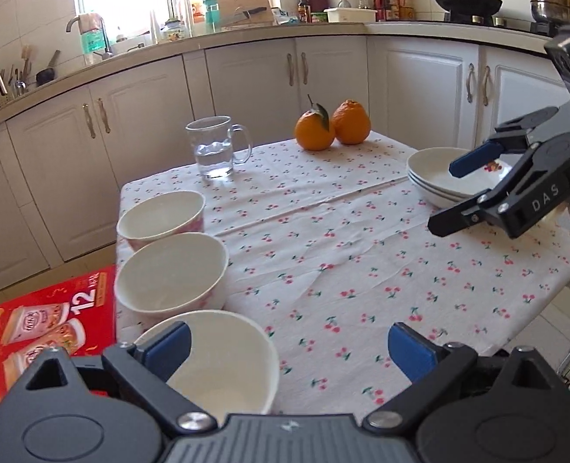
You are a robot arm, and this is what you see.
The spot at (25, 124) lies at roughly 0.873 meters from the camera.
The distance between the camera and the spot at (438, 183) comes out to 0.467 meters.
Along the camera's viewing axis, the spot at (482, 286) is 0.280 meters out.
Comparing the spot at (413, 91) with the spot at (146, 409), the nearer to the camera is the spot at (146, 409).
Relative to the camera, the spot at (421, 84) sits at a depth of 1.124 meters.
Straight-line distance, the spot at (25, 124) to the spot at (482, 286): 1.396 meters.
